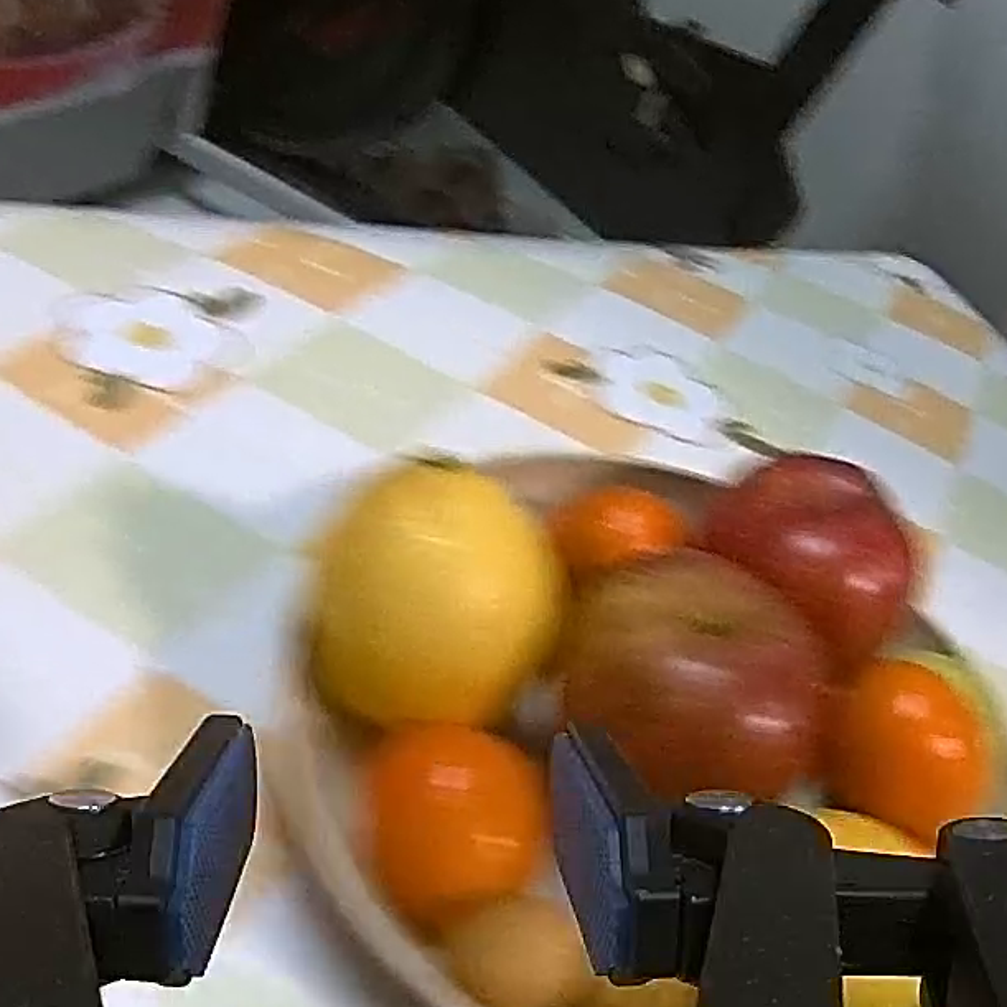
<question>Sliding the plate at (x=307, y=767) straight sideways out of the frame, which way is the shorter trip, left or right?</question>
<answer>Left.</answer>
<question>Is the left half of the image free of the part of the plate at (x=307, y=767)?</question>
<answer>No.</answer>
